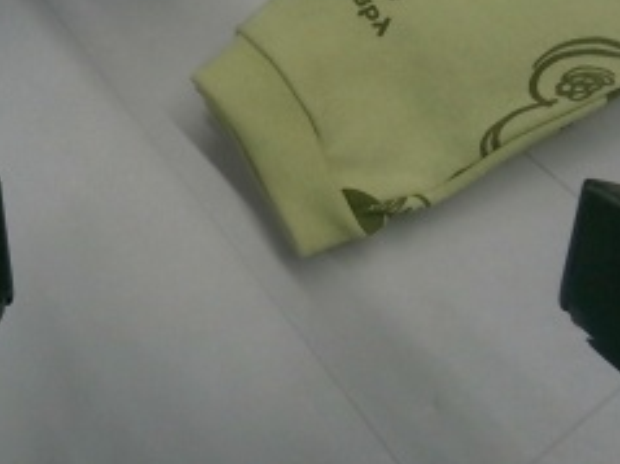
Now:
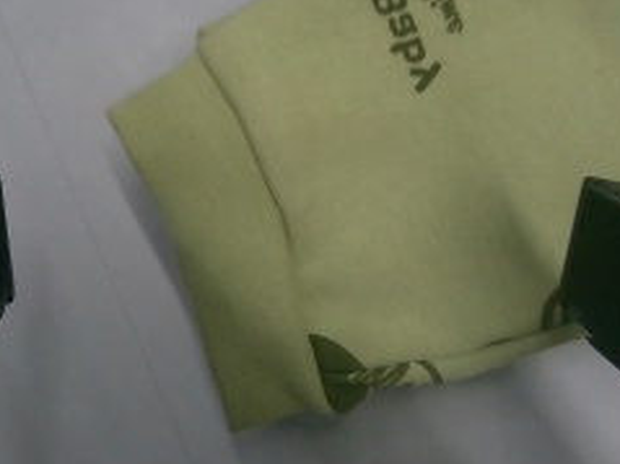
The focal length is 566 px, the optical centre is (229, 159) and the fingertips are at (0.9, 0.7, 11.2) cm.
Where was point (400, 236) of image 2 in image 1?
[385, 122]
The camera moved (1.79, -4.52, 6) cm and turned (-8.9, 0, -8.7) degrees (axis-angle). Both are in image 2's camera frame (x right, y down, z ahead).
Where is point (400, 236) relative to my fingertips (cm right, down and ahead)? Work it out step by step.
Match in image 1: (385, 122)
Lens distortion: small
Corrected for the turn = (385, 122) rotated by (8.9, 0, 8.7) degrees = (399, 57)
Disparity in y = 57 - 236 = -179 px
Pixels from centre = 57 - 159 = -102 px
Depth = (focal length × move down - pixels from centre × move ahead) / disparity = (566 × (-4.52) - (-102) × 6) / (-179) = (-2558.32 - (-612)) / (-179) = -1946.32 / (-179) = 10.9 cm
Right of the camera = (x - centre x) × depth / focal length = (400 - 229) × 10.9 / 566 = 3.3 cm
Down from the camera = (y - centre y) × depth / focal length = (236 - 159) × 10.9 / 566 = 1.5 cm
Offset = (right, down, depth) - fingertips = (3.3, 1.5, 10.9) - (0.9, 0.7, 11.2) = (2.4, 0.8, -0.3) cm
Between the fingers? maybe
